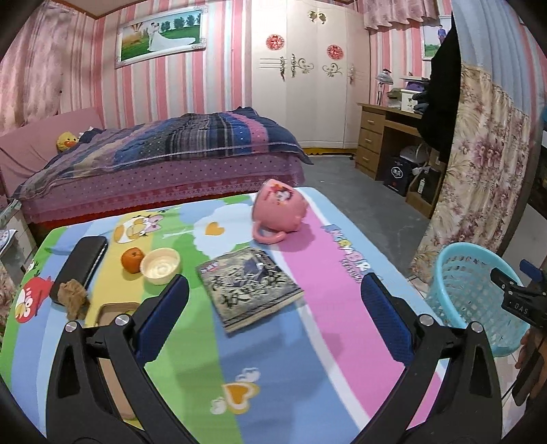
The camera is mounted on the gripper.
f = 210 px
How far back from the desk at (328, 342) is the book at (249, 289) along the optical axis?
Around 4.4 cm, I think.
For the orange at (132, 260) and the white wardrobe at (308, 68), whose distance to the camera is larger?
The white wardrobe is further away.
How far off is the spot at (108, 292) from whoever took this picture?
That's 22.0 cm.
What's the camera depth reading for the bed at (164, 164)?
That's 92.5 cm.
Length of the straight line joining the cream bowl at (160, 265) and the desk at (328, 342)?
Close to 23.8 cm.
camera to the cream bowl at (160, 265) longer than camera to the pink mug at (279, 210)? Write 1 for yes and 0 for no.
0
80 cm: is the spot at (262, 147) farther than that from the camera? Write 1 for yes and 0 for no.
1
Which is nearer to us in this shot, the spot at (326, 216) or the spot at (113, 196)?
Closer: the spot at (326, 216)
